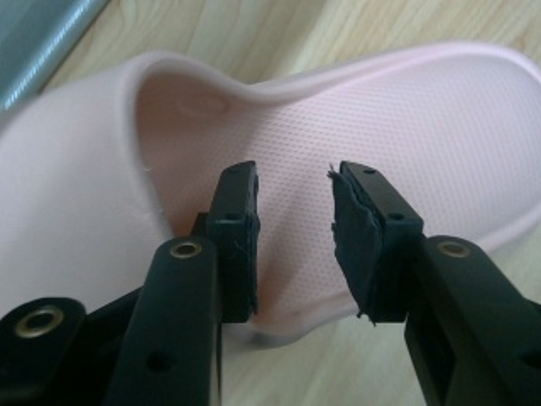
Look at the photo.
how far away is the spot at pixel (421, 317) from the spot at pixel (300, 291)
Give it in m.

approx 0.075m

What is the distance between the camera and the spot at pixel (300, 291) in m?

The depth is 0.146m.

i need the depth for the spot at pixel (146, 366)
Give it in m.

That's 0.051m.

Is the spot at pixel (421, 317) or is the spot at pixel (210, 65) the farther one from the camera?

The spot at pixel (210, 65), it's more distant.

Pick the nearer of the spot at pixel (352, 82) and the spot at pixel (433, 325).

The spot at pixel (433, 325).

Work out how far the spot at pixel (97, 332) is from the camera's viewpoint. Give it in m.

It's 0.066m away.

